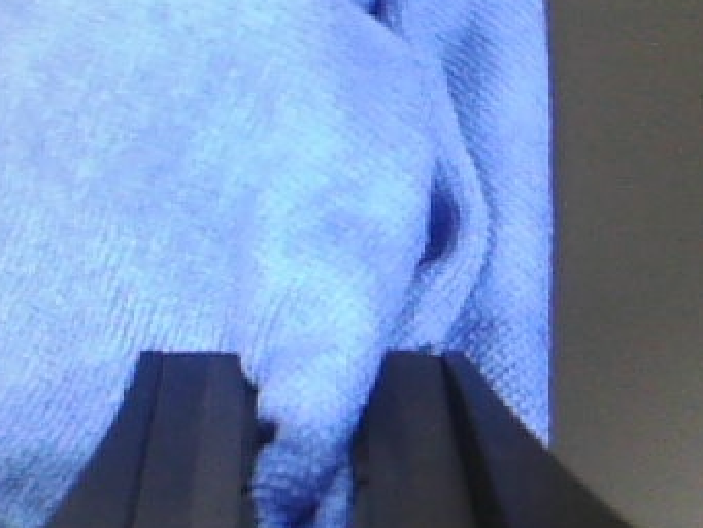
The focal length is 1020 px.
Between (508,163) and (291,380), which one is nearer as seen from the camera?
(291,380)

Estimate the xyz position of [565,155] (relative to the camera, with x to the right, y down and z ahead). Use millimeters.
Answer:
(32, -16, 155)

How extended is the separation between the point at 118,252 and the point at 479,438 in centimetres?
7.2

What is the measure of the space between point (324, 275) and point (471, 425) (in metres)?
0.036

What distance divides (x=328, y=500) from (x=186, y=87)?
6.8cm

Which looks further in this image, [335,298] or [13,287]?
[13,287]

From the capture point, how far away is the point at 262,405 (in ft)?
0.370

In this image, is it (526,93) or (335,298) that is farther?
(526,93)

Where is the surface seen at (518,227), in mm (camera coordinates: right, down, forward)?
(25, -6, 158)

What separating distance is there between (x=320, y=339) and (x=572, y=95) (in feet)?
0.208

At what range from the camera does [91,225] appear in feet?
0.493

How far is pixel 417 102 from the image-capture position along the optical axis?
151mm

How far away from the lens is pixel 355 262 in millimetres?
133

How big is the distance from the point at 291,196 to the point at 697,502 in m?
0.068

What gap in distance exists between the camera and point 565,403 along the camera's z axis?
0.484 ft

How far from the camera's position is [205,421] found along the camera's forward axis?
103 mm

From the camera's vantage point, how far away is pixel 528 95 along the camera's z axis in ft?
0.538

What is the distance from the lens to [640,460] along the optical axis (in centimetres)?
14.5

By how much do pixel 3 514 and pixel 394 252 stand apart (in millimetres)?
68

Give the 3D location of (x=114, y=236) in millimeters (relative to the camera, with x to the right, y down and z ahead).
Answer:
(-35, -4, 149)

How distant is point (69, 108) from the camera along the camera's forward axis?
0.150 m
